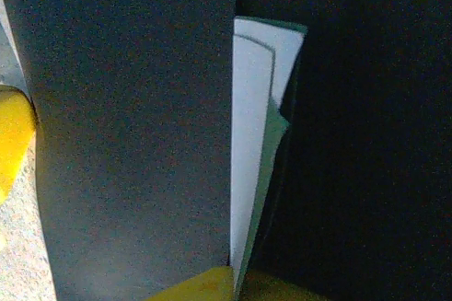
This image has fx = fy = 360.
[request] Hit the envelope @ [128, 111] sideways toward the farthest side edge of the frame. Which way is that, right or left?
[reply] right
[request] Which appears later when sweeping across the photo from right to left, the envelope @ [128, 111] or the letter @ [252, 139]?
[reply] the envelope
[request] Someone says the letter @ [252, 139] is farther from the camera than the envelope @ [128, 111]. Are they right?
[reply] no
